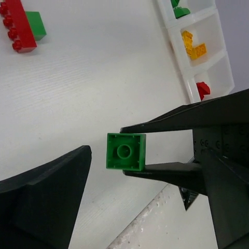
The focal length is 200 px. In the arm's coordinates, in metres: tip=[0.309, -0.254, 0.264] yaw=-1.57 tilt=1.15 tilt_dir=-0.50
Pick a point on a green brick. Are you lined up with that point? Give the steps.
Green brick: at (126, 151)
Spot straight below the gripper: (106, 147)
Offset right in the image ≈ 0.015 m
Offset up in the image ≈ -0.003 m
Image right, in the arm's axes = (cos(yaw), sin(yaw)) = (cos(-1.57), sin(-1.57)) = (0.001, -1.000)
Image up, in the arm's axes = (-sin(yaw), cos(yaw)) = (1.000, 0.001)
Move = offset right * image right + offset up * image up = 0.015 * (0.001, -1.000) + (-0.003) * (1.000, 0.001) = (-0.003, -0.015) m
Goal = tip + move = (0.309, -0.254) + (-0.003, -0.015) = (0.306, -0.269) m
Length of the move = sqrt((-0.003)^2 + (-0.015)^2) = 0.015 m
Lined up (within 0.02 m)? 0.015 < 0.02, so yes
